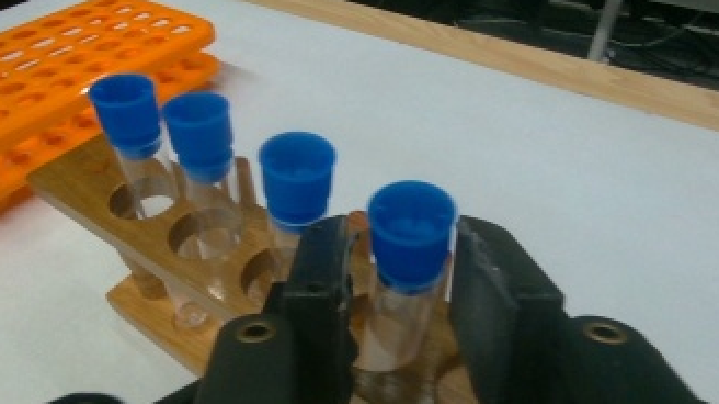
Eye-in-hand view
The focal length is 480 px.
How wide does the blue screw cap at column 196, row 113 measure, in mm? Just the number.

14

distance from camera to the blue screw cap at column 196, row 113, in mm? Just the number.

119

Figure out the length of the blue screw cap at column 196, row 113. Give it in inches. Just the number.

0.9

